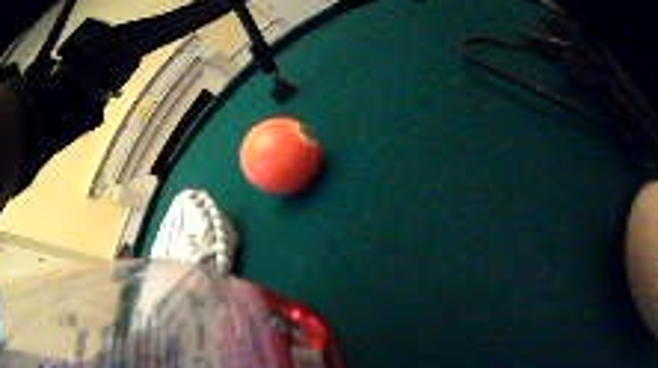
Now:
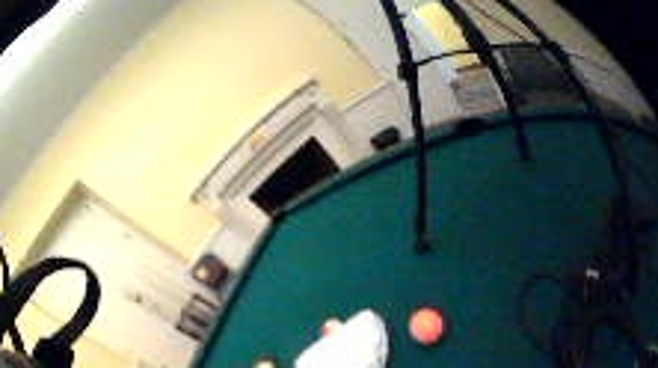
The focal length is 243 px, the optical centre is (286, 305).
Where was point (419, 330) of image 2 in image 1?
[258, 155]
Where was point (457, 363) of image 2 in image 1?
[376, 191]
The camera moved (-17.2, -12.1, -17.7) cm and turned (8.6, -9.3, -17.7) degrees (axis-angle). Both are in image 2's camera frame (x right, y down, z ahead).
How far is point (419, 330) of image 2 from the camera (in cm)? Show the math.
Match in image 1: (258, 155)
Lens distortion: too large to triangulate
Estimated depth ≈ 34.2 cm
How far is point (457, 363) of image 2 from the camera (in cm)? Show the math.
Match in image 1: (376, 191)
Lens distortion: too large to triangulate
Estimated depth ≈ 31.4 cm
